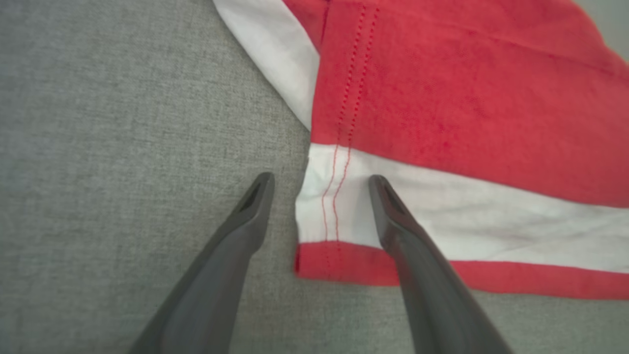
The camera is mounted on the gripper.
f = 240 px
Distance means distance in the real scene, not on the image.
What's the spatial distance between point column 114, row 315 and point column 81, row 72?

0.090 metres

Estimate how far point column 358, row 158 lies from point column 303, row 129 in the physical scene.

0.028 metres

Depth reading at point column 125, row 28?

0.095 metres

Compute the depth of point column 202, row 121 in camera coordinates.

0.096 metres

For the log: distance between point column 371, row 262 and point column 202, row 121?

0.092 metres

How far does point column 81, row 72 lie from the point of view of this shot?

0.087 metres

